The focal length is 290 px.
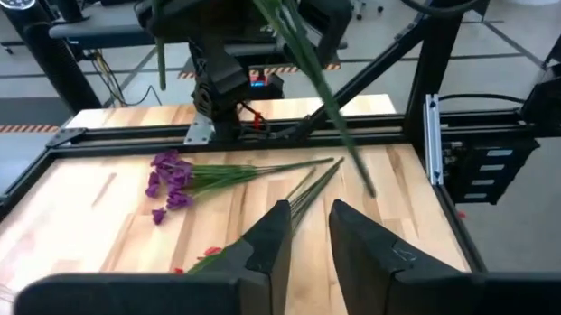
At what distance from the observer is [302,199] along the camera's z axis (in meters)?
0.472

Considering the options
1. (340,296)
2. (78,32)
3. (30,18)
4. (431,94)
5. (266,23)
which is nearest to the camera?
(266,23)

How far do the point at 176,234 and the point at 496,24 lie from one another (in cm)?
383.7

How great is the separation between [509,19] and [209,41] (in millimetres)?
3913

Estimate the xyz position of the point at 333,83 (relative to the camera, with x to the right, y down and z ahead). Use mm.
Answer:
(444, -615, 2436)

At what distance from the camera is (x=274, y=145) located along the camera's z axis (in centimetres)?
56.9

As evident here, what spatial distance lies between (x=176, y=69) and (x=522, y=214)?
8.927 ft

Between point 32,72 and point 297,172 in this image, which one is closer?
point 297,172

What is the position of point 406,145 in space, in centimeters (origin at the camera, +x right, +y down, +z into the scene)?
(23.9, -2.2, 55.3)

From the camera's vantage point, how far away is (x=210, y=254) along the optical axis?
415 mm

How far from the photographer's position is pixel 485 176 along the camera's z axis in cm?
59.1

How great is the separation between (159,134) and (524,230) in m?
1.573

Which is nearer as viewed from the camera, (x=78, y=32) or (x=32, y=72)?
(x=78, y=32)

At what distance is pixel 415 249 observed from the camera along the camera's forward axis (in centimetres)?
6.8

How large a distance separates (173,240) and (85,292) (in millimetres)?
439

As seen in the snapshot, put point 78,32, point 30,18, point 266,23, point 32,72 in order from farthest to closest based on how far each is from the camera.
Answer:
point 32,72 → point 30,18 → point 78,32 → point 266,23

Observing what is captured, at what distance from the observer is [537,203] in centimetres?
139.6

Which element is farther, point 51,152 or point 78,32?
point 78,32

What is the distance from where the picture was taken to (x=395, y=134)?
0.555 metres

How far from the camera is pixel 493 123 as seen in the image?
569 mm

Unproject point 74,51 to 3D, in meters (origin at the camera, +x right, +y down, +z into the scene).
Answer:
(-0.596, -0.306, 0.850)

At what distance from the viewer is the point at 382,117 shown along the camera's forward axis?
58.9 centimetres
